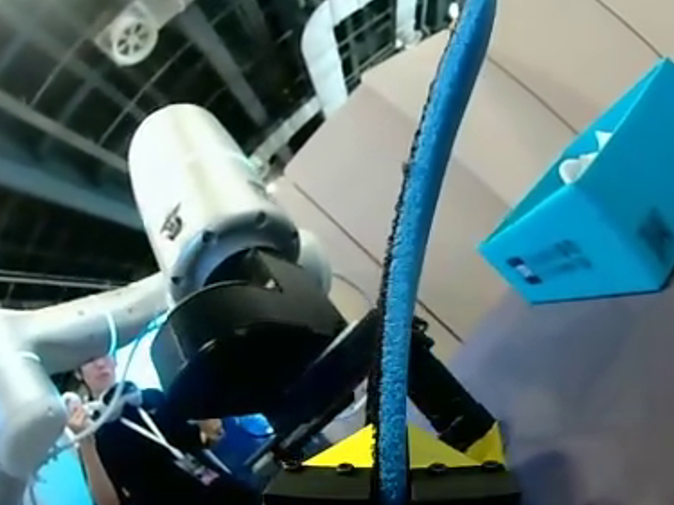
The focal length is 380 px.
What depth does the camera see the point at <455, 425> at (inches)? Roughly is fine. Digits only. 6
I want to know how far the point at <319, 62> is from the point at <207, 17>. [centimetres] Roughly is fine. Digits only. 191
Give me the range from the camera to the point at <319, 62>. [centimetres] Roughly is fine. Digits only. 524
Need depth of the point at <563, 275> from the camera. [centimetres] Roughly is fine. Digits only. 43
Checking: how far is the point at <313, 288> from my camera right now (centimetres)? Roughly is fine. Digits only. 22
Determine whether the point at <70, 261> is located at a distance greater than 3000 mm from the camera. yes
